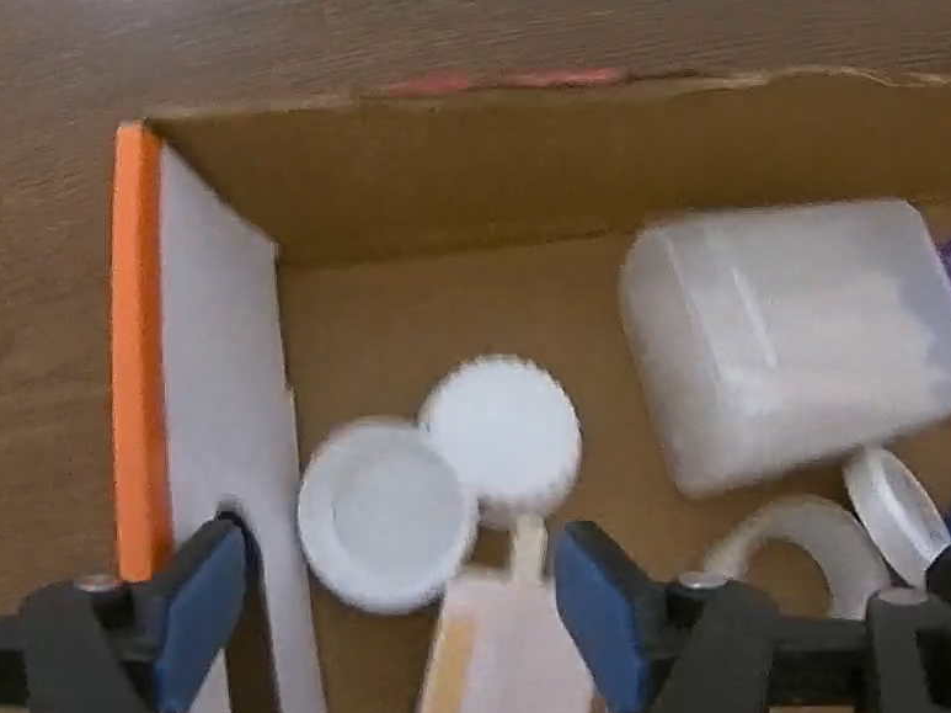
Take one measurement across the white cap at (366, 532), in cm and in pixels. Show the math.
Actual size ≈ 4.0 cm
Opposite edges: (320, 580), (442, 457)
Size in the image = sqrt((442 - 320)^2 + (580 - 457)^2) = 173 px
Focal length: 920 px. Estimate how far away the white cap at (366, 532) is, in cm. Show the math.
Distance from the camera = focal length * actual size / size in the image = 920 * 4.0 / 173 = 21.3 cm
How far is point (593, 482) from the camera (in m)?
0.229
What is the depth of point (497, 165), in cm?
22.3
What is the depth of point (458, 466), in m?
0.209
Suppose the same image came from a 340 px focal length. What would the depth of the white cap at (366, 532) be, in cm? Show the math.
Distance from the camera = focal length * actual size / size in the image = 340 * 4.0 / 173 = 7.9 cm
